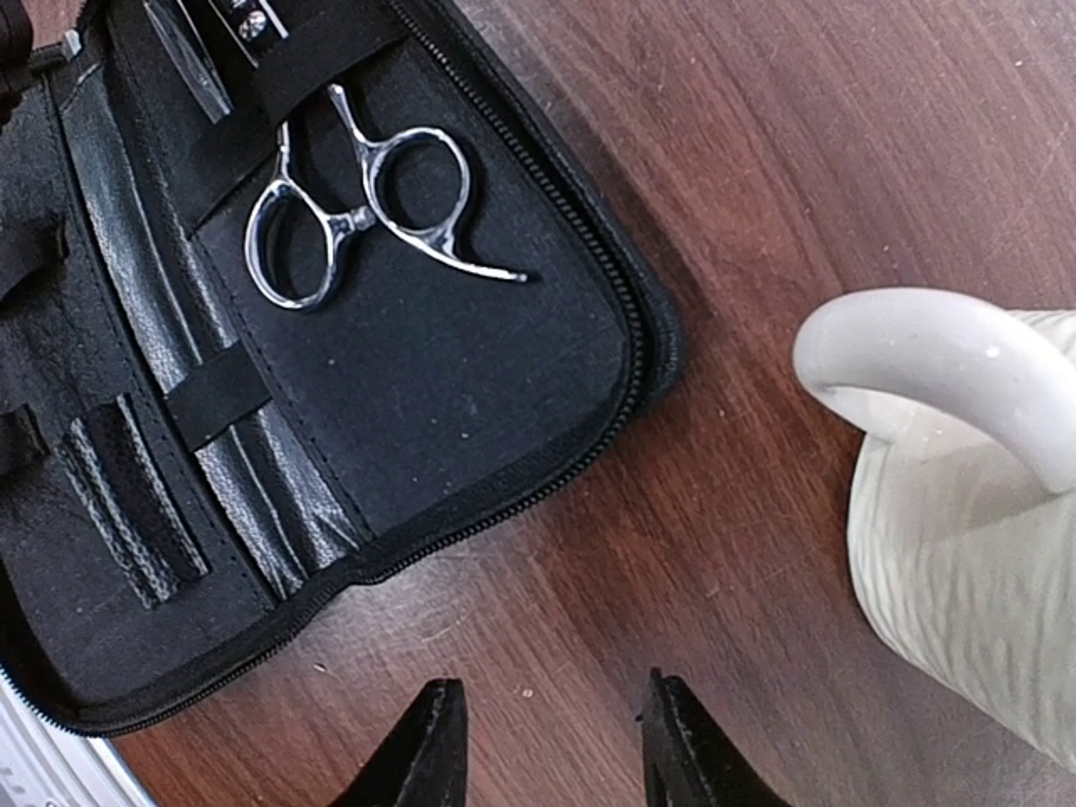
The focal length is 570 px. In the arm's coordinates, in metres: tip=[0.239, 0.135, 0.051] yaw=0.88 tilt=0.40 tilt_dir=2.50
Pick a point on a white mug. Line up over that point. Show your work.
White mug: at (959, 506)
Where the gripper would land: (558, 616)
Gap right in the image ≈ 0.076 m
Gap up in the image ≈ 0.033 m
Image right, in the arm's axes = (cos(yaw), sin(yaw)) = (cos(0.88), sin(0.88)) = (0.637, 0.771)
Image up, in the arm's axes = (-sin(yaw), cos(yaw)) = (-0.771, 0.637)
Move = gap right * image right + gap up * image up = 0.076 * (0.637, 0.771) + 0.033 * (-0.771, 0.637) = (0.023, 0.080) m
Target = tip + move = (0.239, 0.135) + (0.023, 0.080) = (0.262, 0.215) m
Distance to move = sqrt(0.023^2 + 0.080^2) = 0.083 m
Lined up already (within 0.02 m)? 0.083 >= 0.02, so no
